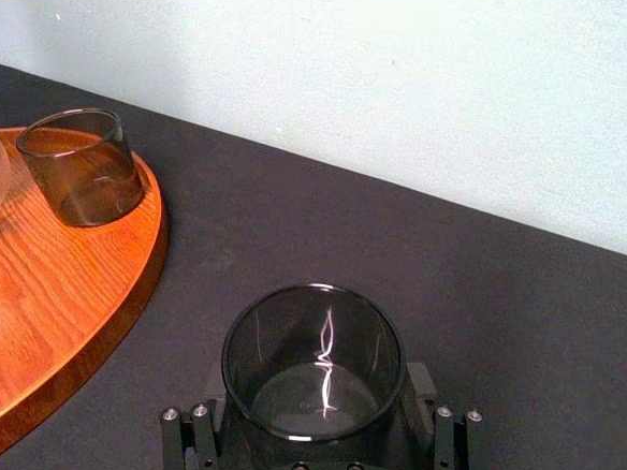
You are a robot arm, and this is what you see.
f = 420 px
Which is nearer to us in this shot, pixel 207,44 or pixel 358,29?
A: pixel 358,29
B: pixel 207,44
A: pixel 358,29
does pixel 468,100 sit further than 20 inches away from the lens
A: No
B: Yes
A: No
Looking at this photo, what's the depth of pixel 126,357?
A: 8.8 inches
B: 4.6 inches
A: 8.8 inches
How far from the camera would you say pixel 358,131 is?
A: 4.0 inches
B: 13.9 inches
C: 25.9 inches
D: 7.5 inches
B: 13.9 inches
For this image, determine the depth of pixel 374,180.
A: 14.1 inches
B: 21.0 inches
A: 14.1 inches
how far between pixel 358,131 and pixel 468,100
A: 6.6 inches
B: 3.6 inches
B: 3.6 inches
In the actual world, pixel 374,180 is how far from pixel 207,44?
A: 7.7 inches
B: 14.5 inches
A: 7.7 inches
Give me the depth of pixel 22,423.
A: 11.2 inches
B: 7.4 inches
B: 7.4 inches
